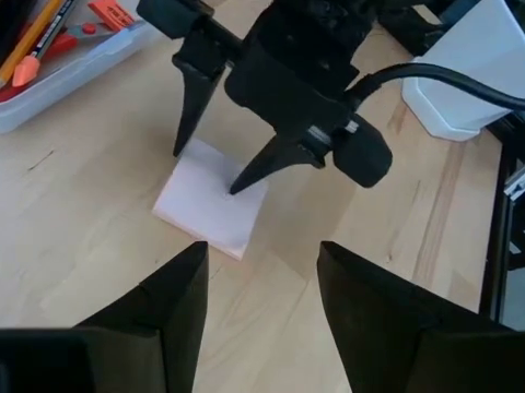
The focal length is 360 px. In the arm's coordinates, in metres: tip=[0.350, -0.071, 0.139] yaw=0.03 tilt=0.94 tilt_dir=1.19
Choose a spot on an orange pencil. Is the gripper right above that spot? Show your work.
Orange pencil: pixel (28, 44)
Spot straight below the gripper: (132, 326)
Error right in the image: about -0.103 m
Error up in the image: about 0.179 m
Image right, in the arm's axes = (cos(yaw), sin(yaw)) = (cos(0.03), sin(0.03)) = (1.000, 0.030)
Image up, in the arm's axes = (-sin(yaw), cos(yaw)) = (-0.030, 1.000)
Move = error right * image right + error up * image up = -0.103 * (1.000, 0.030) + 0.179 * (-0.030, 1.000) = (-0.108, 0.176) m
Goal = tip + move = (0.350, -0.071) + (-0.108, 0.176) = (0.242, 0.105) m
Distance to move = sqrt((-0.108)^2 + 0.176^2) = 0.206 m
Lined up (within 0.02 m)? 0.206 >= 0.02, so no
